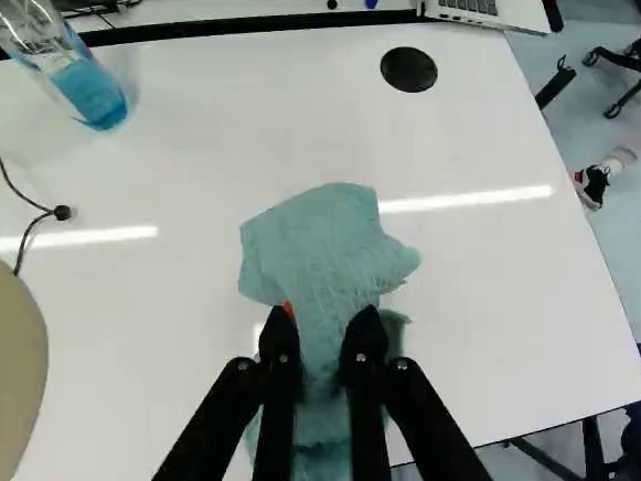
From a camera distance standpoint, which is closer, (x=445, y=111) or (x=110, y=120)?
(x=110, y=120)

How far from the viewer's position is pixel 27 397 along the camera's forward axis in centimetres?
24.6

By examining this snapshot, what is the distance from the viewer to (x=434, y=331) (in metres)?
0.299

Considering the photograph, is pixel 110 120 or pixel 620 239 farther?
pixel 620 239

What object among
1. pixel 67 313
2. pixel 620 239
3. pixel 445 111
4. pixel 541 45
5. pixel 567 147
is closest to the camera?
pixel 67 313

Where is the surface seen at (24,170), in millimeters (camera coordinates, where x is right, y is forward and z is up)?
(-376, 328, 89)

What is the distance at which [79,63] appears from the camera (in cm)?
28.3

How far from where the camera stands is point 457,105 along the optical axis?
400 mm

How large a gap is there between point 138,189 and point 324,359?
1.096 ft

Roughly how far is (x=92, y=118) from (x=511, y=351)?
22.74 inches

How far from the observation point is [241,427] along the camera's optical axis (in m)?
0.113

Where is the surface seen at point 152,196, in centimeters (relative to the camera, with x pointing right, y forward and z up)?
(-20.8, 32.8, 5.4)

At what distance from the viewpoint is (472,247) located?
1.093 feet

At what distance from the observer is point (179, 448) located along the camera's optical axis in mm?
87

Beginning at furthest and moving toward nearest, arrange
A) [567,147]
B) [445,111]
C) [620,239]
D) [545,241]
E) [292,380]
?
1. [567,147]
2. [620,239]
3. [445,111]
4. [545,241]
5. [292,380]

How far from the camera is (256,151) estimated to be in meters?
0.357

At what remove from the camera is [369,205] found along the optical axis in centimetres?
15.8

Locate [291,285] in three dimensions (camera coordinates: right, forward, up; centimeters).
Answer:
(-1.4, 13.1, -2.2)

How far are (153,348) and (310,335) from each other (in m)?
0.243

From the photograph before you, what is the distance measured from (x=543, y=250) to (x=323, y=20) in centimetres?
47.3

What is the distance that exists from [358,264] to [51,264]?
0.365 meters

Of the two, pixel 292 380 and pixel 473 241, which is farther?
pixel 473 241

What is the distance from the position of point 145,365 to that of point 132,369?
0.012 m
